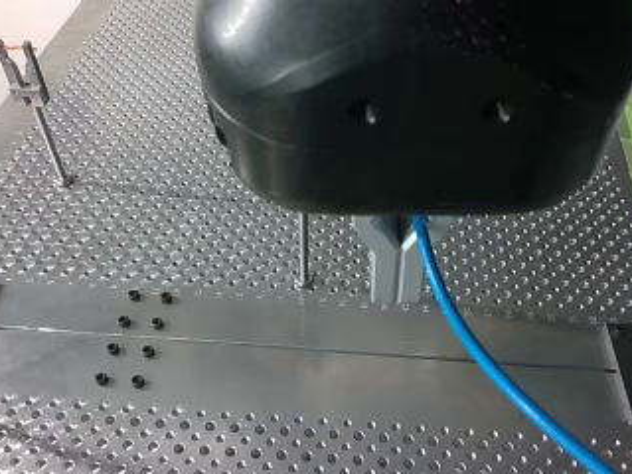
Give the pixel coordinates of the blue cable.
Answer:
[476,350]

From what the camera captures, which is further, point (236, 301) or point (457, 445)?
point (236, 301)

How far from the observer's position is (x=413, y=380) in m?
0.516

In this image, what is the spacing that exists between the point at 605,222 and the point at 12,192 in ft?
2.153

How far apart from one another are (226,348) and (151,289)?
4.11 inches

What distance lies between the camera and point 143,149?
73.8cm

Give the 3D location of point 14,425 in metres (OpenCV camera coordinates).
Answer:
(-0.239, 0.150, 0.490)

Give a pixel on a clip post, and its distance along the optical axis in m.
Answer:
(22, 83), 0.600 m

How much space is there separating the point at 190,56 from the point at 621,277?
64.8cm

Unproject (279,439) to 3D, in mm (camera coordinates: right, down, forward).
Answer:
(-29, 162, 479)

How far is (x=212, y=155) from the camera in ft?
2.407

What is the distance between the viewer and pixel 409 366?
1.726ft

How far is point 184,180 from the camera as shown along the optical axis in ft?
2.298

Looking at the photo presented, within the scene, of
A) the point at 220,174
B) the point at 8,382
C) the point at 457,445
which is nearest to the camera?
the point at 457,445

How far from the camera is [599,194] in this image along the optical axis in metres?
0.689

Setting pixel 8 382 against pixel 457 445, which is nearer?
pixel 457 445

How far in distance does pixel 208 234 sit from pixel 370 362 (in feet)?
0.743

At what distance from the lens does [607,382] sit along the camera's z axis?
1.689 feet

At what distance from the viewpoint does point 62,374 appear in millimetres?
523
